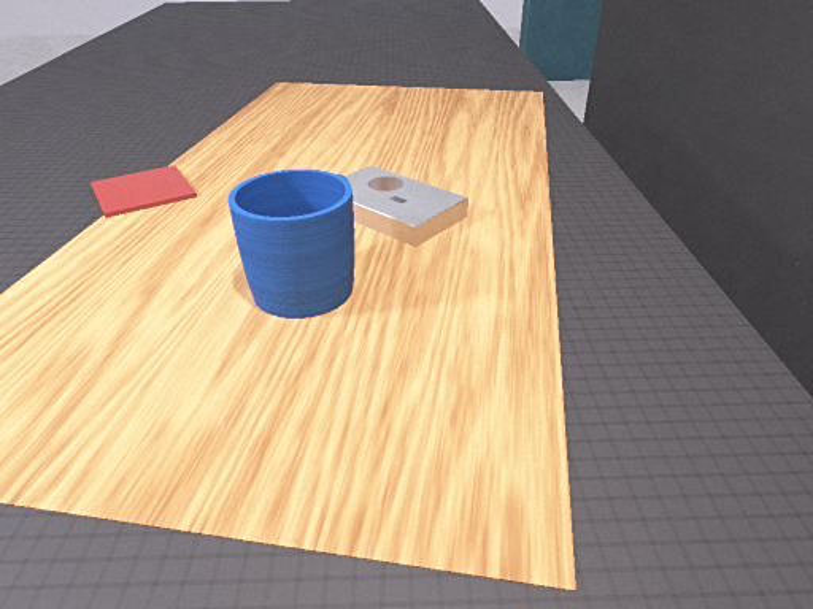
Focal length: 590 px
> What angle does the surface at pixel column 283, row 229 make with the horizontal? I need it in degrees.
89 degrees
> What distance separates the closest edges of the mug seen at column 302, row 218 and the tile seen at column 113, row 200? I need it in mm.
145 mm
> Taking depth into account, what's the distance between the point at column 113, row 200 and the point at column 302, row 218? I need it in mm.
251 mm
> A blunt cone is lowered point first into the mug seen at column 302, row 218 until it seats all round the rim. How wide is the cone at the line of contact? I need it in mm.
63 mm
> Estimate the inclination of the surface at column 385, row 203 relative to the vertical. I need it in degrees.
89 degrees
